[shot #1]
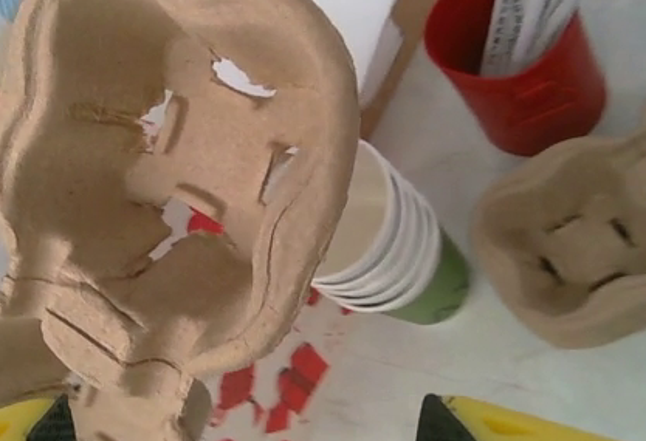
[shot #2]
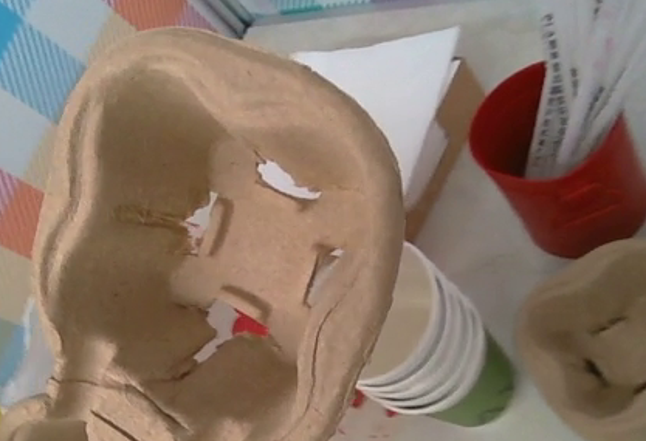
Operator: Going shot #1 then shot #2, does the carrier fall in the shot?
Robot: yes
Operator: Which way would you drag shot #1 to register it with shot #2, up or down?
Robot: down
